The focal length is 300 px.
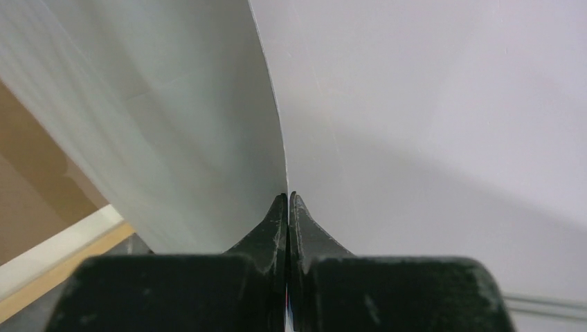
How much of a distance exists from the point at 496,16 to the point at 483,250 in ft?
1.40

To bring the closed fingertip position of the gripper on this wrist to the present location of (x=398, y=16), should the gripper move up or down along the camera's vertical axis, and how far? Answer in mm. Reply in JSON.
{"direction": "up", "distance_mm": 253}

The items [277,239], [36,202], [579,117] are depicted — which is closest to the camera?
[277,239]

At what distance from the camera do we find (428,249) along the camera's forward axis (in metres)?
0.64

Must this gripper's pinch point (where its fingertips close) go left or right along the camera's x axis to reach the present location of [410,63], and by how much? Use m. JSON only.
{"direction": "right", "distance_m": 0.198}

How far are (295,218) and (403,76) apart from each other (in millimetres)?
472

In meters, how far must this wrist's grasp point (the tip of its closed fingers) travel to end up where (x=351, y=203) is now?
0.54

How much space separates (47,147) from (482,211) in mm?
710

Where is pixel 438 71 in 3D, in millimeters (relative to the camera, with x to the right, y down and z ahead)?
(236, -154, 480)

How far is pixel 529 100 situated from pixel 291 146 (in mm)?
427

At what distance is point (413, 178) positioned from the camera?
583mm

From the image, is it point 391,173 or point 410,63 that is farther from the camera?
point 391,173

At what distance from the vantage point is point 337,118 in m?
0.59

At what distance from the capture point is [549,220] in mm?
516

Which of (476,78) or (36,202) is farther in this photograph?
(476,78)

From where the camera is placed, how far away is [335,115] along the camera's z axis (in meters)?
0.59

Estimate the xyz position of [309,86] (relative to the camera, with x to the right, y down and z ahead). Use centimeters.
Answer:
(3.5, -15.7, 58.3)

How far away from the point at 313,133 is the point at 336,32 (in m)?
0.20

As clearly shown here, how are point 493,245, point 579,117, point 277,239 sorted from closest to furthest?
point 277,239, point 579,117, point 493,245

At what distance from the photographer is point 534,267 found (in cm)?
56.4

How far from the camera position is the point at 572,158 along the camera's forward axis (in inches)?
18.15

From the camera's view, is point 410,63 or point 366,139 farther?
point 366,139

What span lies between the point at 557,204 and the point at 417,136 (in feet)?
0.83

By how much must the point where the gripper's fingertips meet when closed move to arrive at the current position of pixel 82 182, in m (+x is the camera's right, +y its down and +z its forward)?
(-0.299, 0.006, 0.277)

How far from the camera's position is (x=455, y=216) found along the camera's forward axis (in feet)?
1.91

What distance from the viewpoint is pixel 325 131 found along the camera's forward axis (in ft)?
2.02

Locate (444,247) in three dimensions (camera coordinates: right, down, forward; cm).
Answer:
(32.0, 16.9, 62.6)
